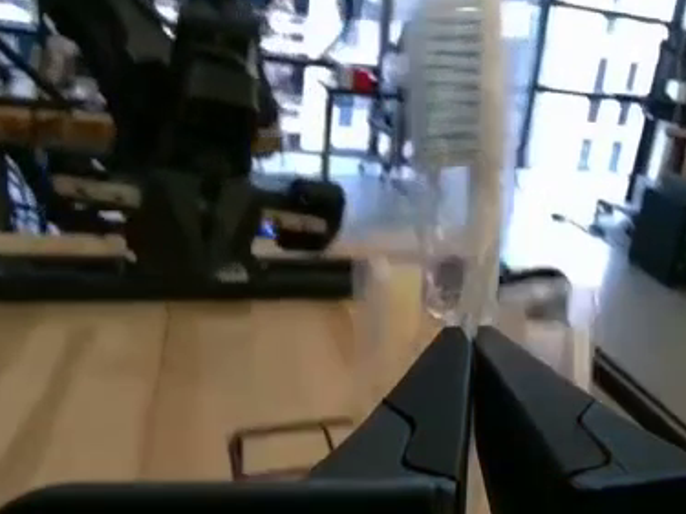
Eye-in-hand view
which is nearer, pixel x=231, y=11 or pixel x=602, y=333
Pixel x=231, y=11

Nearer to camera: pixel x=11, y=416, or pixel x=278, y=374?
Pixel x=11, y=416

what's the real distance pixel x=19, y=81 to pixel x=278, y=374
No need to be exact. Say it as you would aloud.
One thousand six hundred thirty-one millimetres

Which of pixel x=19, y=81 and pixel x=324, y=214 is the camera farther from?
Pixel x=19, y=81

